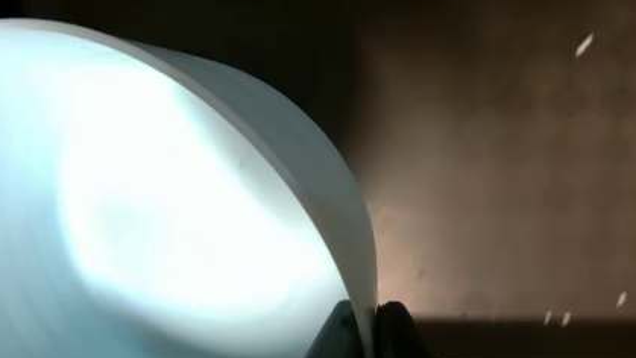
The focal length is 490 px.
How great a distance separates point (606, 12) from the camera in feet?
0.475

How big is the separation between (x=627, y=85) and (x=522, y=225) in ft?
0.192

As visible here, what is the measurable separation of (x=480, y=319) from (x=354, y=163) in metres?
0.079

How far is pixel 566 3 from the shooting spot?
0.476 feet

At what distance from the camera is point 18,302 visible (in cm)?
13.2

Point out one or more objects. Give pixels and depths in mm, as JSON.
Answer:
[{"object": "pale-blue bowl", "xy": [103, 213], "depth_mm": 137}, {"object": "serving tray", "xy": [513, 182], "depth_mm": 167}]

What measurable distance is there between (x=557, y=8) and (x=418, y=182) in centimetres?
7.2

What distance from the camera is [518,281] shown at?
7.05 inches

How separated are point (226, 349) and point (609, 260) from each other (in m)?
0.136

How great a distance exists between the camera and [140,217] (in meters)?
0.136

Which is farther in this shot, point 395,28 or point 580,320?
point 580,320

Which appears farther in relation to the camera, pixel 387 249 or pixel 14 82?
pixel 387 249

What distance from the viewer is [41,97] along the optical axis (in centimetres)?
12.0

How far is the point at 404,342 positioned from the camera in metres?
0.074

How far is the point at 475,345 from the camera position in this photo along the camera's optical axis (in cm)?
18.7

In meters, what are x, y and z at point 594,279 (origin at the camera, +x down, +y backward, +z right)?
(0.038, -0.176, 0.103)

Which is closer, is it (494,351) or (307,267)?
(307,267)

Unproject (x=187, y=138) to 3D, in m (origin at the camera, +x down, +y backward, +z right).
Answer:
(-0.010, -0.127, -0.032)
